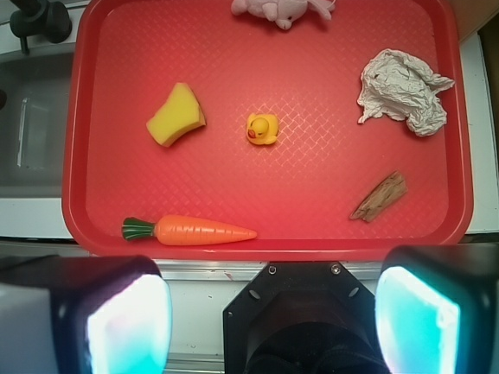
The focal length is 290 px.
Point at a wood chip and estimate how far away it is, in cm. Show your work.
Position in the image: (380, 197)
Edge pixels: (357, 219), (404, 178)
Size in pixels = √((404 − 357)² + (219 − 178)²) = 62 px
Real size ≈ 6.4 cm
Depth = focal length × real size ÷ size in pixels = 290 × 6.4 ÷ 62 = 29.9 cm
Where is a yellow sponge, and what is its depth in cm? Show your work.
Position in the image: (175, 116)
Edge pixels: (148, 129), (197, 100)
Size in pixels = √((197 − 148)² + (129 − 100)²) = 57 px
Real size ≈ 5.8 cm
Depth = focal length × real size ÷ size in pixels = 290 × 5.8 ÷ 57 = 29.5 cm
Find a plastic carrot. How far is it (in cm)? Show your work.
Position in the image: (195, 231)
Edge pixels: (122, 230), (252, 230)
Size in pixels = 252 − 122 = 130 px
Real size ≈ 12.7 cm
Depth = focal length × real size ÷ size in pixels = 290 × 12.7 ÷ 130 = 28.3 cm
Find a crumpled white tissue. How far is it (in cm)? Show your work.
Position in the image: (401, 90)
Edge pixels: (362, 83), (440, 100)
Size in pixels = √((440 − 362)² + (100 − 83)²) = 80 px
Real size ≈ 7.6 cm
Depth = focal length × real size ÷ size in pixels = 290 × 7.6 ÷ 80 = 27.6 cm
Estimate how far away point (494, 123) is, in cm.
30.1
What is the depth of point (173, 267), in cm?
28.4
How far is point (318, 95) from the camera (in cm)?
30.0
